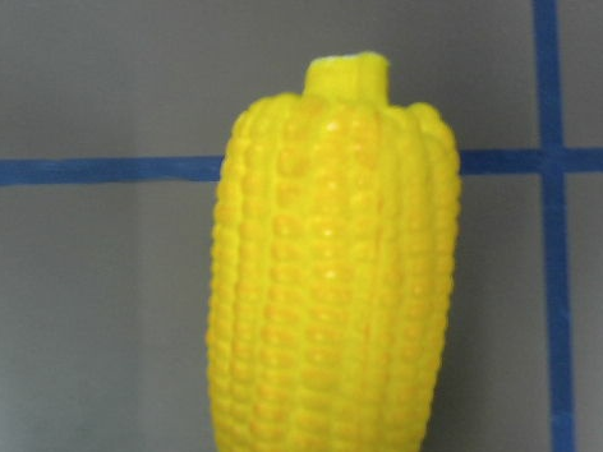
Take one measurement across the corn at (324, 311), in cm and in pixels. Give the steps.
Physical size: about 5.2 cm
Opposite edges: (210, 304), (447, 320)
Apparent size = sqrt((447 - 210)^2 + (320 - 304)^2) = 238 px
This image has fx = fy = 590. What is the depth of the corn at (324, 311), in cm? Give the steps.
Depth = focal length * physical size / apparent size = 590 * 5.2 / 238 = 12.9 cm
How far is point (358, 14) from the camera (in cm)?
23.0
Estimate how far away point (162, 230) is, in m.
0.230
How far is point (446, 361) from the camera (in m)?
0.234
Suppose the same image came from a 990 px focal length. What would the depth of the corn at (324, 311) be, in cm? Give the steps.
Depth = focal length * physical size / apparent size = 990 * 5.2 / 238 = 21.6 cm
